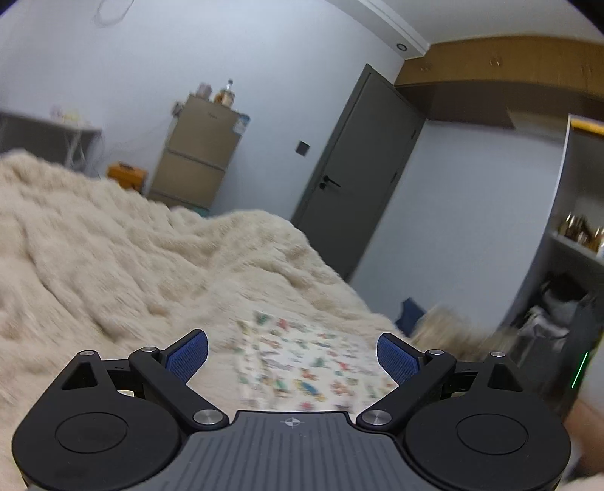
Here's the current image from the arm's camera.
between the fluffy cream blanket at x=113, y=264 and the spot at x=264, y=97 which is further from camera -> That would be the spot at x=264, y=97.
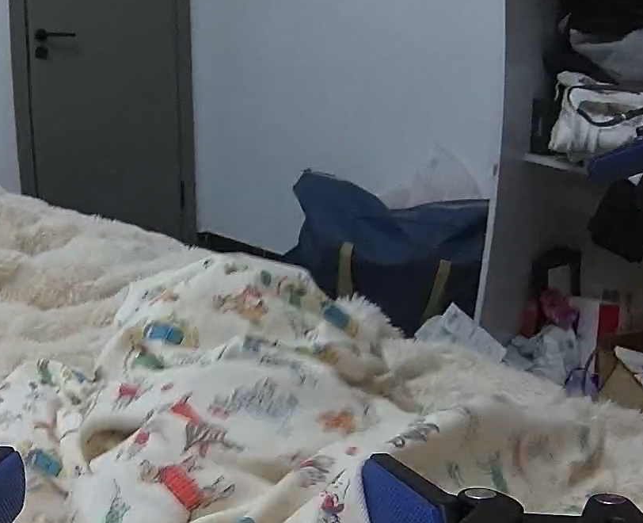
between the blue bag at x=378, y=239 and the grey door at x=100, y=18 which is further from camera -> That would be the grey door.
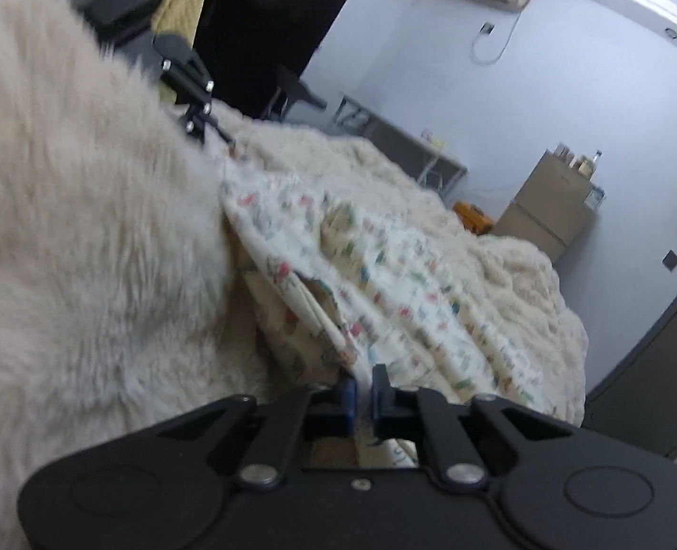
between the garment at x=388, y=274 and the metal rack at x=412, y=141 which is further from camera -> That would be the metal rack.
